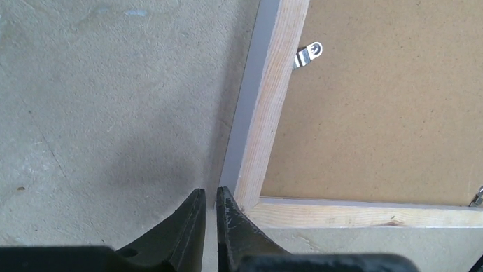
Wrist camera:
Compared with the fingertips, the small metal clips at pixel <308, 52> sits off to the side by 50 mm to the right.
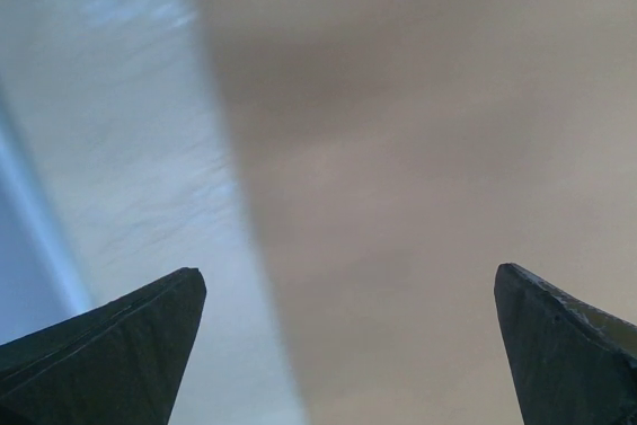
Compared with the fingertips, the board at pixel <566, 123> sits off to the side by 100 mm to the right.
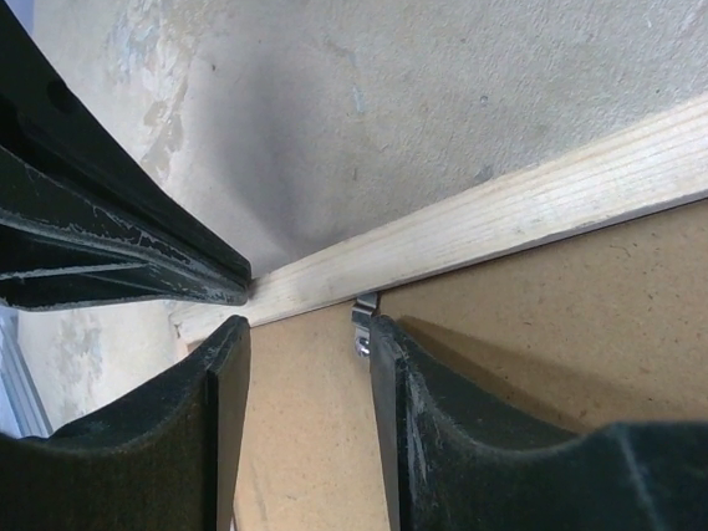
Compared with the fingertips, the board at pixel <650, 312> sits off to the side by 68 mm to the right.
